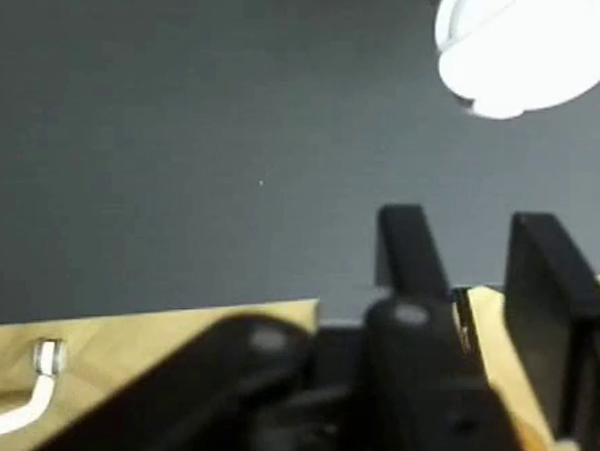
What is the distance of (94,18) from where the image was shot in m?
0.694

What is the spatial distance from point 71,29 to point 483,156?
1.065 ft

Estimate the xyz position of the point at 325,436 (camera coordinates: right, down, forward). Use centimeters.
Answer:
(0.3, 2.5, 12.3)

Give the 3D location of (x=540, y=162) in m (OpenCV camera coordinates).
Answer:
(0.188, -0.049, 0.780)

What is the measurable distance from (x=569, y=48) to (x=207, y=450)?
0.373m

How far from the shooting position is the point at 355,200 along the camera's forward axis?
0.800m

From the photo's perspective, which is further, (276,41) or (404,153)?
(404,153)

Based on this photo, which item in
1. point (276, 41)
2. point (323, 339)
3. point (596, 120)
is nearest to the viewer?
point (323, 339)

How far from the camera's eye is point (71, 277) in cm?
84.8

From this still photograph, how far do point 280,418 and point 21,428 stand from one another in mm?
2026

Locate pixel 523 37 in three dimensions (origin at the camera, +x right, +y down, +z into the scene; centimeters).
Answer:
(9.7, -8.2, 43.2)

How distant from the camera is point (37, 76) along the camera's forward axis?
724 millimetres

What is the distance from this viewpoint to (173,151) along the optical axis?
0.767 meters

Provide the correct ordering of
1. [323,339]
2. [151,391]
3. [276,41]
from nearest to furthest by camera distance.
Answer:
1. [151,391]
2. [323,339]
3. [276,41]

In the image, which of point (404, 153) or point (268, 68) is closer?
point (268, 68)

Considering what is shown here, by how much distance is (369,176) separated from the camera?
78.5 cm

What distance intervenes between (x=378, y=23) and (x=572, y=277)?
575mm

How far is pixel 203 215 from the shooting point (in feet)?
2.653

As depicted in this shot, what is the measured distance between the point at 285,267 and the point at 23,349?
126.3 cm

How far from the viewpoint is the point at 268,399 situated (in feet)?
0.376

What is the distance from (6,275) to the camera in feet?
2.779

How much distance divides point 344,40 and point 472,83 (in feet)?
0.885

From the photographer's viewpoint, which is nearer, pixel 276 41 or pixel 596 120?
pixel 276 41
